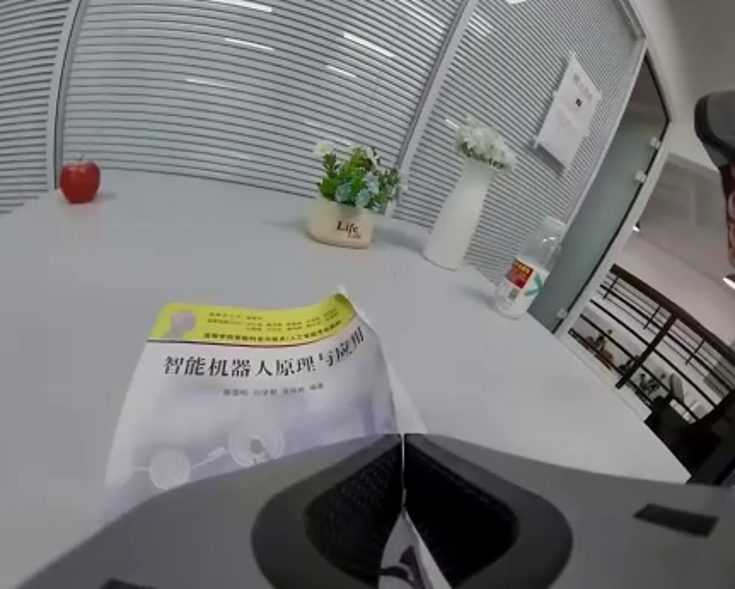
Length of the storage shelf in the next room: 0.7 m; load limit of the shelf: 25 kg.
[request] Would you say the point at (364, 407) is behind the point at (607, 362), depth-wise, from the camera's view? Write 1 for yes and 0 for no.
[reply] 0
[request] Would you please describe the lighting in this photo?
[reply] The scene is brightly lit indoors, with light reflections showing on the blinds.
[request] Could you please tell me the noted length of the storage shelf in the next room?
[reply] The storage shelf in the next room is noted as 0.7 m long.
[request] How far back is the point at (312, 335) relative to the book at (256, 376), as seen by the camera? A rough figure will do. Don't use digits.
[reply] Five centimetres.
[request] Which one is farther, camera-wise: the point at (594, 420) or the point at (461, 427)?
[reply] The point at (594, 420).
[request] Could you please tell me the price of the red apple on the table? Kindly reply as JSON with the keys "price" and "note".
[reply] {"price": null, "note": "The price can't be told from the photo."}
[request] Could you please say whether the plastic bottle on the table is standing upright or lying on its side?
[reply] Standing upright
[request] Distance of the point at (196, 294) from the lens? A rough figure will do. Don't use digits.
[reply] Twenty-four centimetres.
